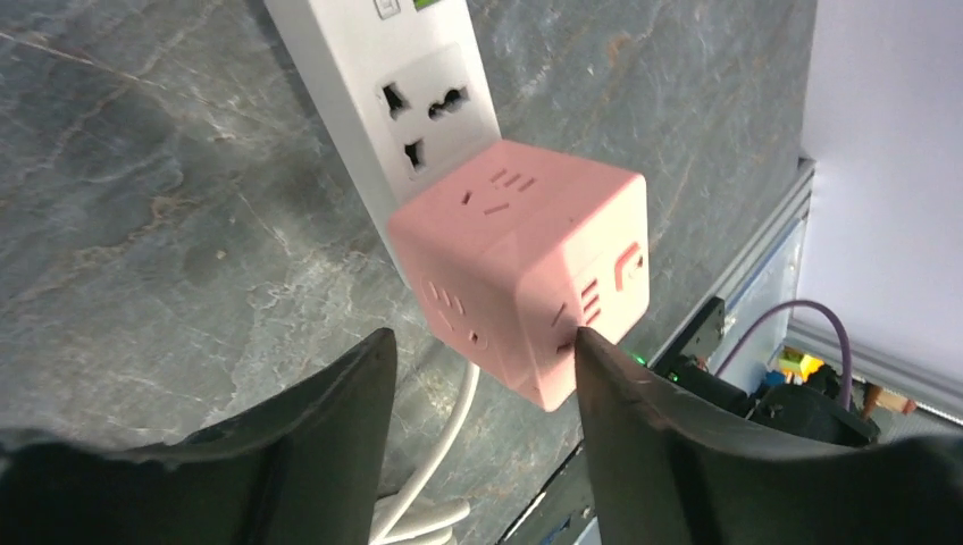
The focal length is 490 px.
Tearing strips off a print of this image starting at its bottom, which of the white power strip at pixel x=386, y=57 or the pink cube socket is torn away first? The pink cube socket
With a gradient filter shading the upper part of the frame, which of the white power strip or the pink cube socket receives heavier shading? The white power strip
